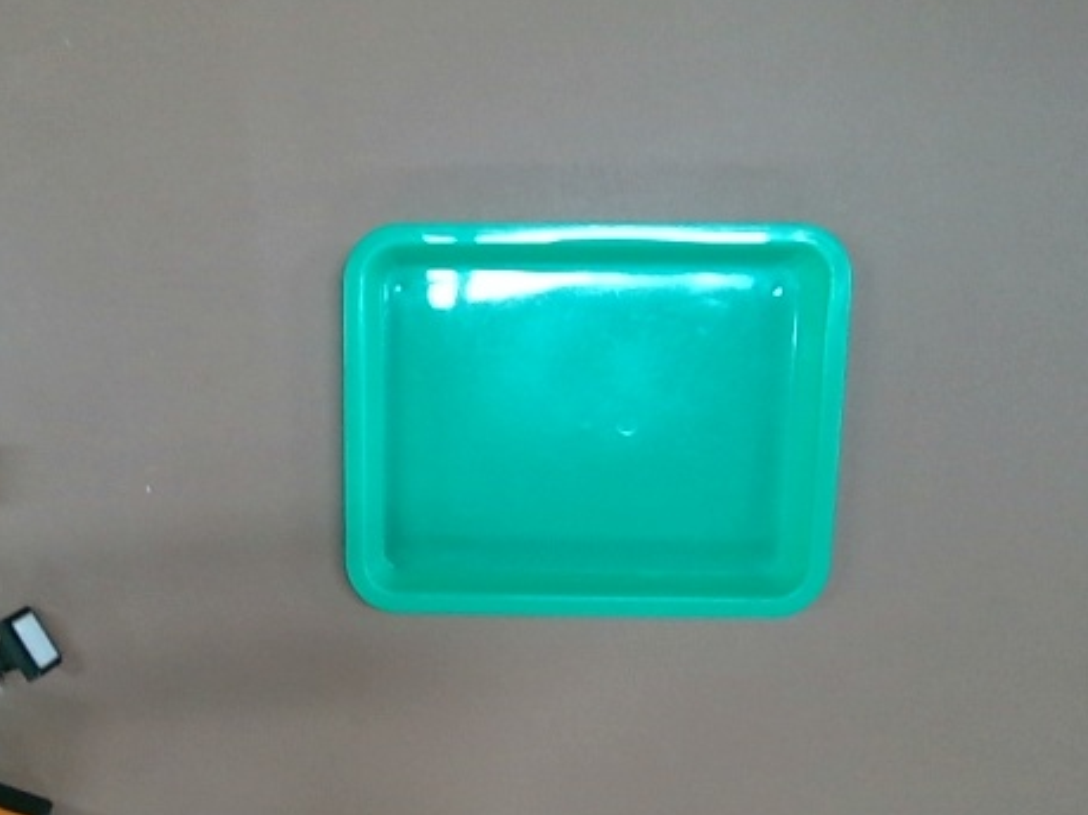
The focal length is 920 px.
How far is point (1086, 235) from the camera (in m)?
0.603
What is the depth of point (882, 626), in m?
0.656
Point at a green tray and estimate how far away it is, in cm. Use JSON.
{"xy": [596, 408], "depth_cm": 64.1}
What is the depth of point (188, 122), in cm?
62.1
